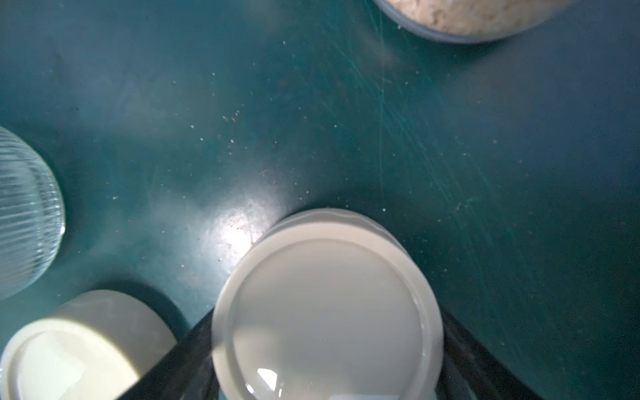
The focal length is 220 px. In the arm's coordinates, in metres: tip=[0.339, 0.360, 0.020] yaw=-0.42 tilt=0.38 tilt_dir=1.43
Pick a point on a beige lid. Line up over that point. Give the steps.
Beige lid: at (328, 308)
Where the gripper would land: (321, 314)
Error right in the picture ≈ 0.004 m
Error up in the picture ≈ 0.017 m
Picture right, in the arm's axes = (cos(yaw), sin(yaw)) = (cos(-0.42), sin(-0.42)) = (0.913, -0.408)
Picture up, in the arm's axes = (-sin(yaw), cos(yaw)) = (0.408, 0.913)
Move = error right × picture right + error up × picture up = 0.004 × (0.913, -0.408) + 0.017 × (0.408, 0.913) = (0.011, 0.014) m
New position = tip + move = (0.339, 0.360) + (0.011, 0.014) = (0.350, 0.374) m
Distance to move = √(0.011² + 0.014²) = 0.018 m
Lined up before the move (within 0.02 m)? 0.018 < 0.02, so yes
